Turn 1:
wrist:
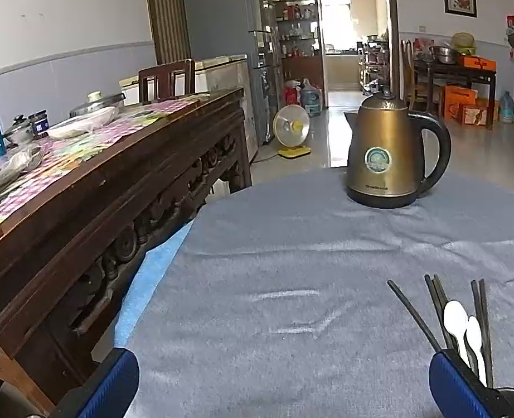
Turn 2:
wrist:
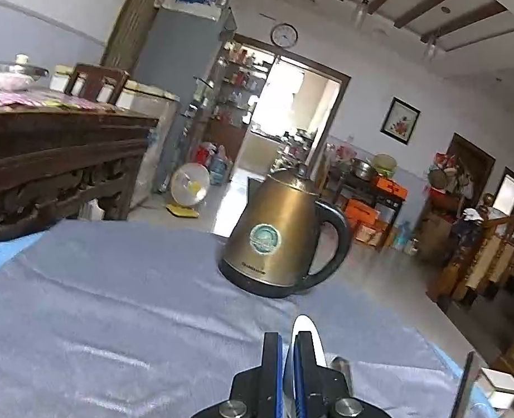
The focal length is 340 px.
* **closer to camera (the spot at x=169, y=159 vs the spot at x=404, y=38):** spot at x=169, y=159
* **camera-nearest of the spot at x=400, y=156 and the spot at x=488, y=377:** spot at x=488, y=377
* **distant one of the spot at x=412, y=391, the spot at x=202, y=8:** spot at x=202, y=8
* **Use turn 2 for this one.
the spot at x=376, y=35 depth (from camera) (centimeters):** 411.6
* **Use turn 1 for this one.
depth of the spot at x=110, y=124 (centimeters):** 75.8
